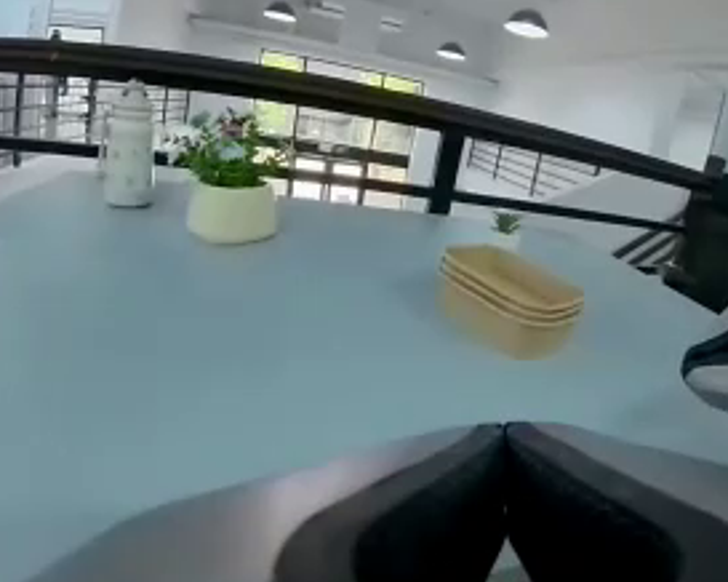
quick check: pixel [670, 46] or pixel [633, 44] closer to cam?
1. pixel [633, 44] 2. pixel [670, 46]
2
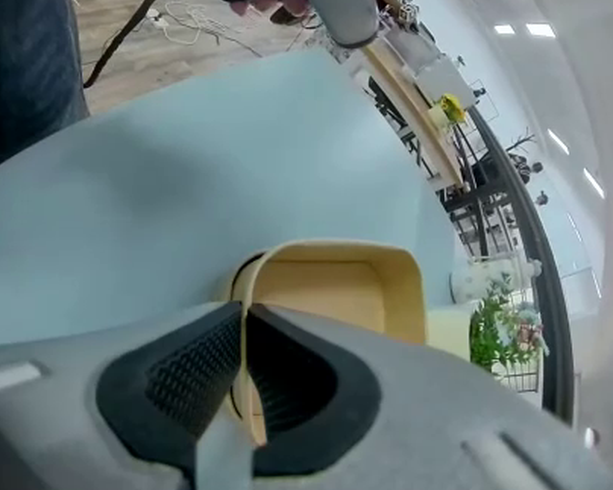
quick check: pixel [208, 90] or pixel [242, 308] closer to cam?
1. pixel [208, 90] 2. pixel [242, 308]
2
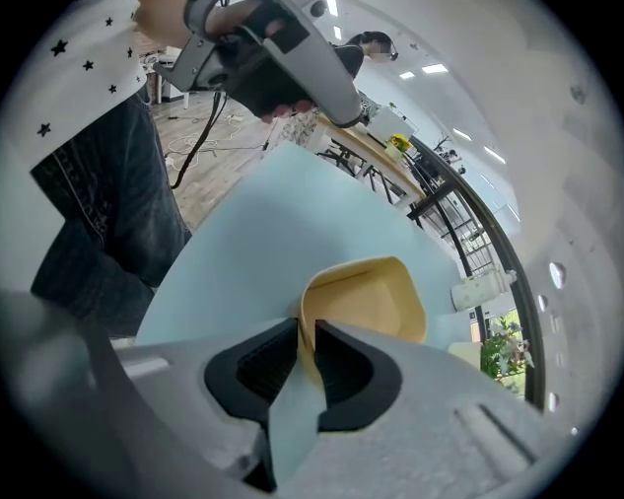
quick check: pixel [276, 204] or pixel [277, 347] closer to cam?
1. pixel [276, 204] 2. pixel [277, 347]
2
